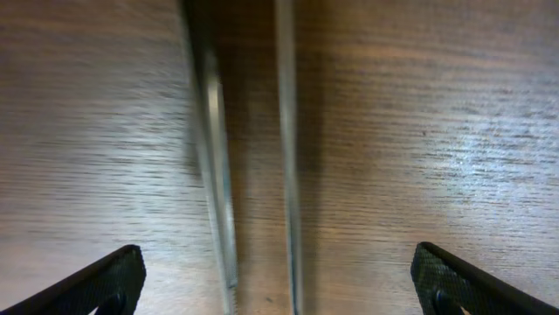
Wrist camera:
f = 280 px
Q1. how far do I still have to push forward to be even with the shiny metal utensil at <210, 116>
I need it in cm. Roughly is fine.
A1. 2 centimetres more.

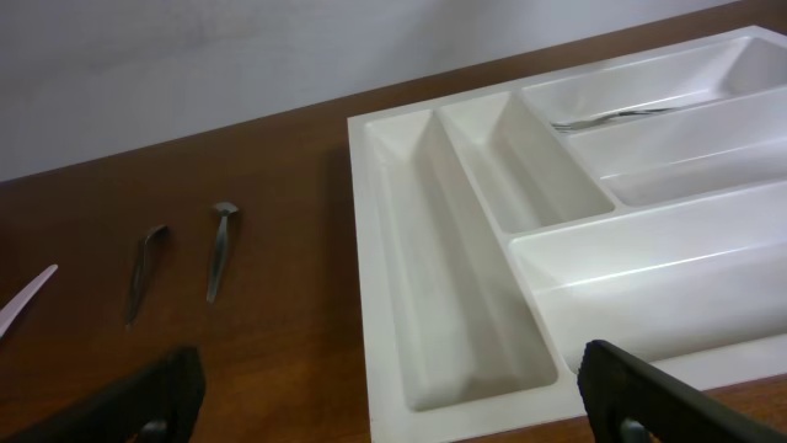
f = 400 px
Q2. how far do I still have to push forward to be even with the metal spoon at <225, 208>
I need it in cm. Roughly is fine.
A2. 32 centimetres more.

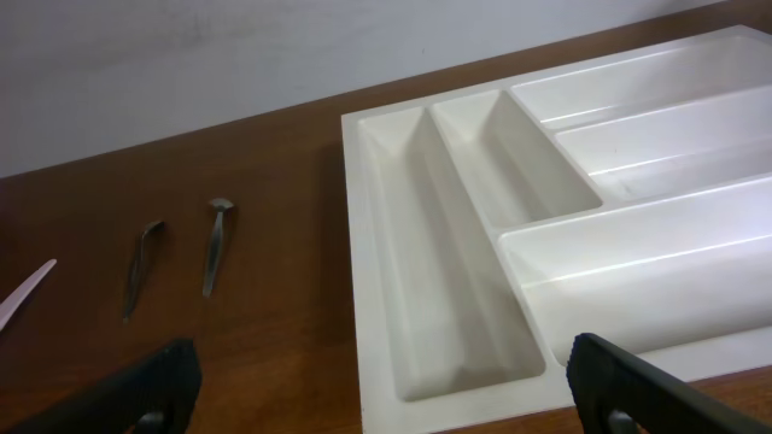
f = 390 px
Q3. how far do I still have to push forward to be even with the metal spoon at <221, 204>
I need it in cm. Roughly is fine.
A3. 32 centimetres more.

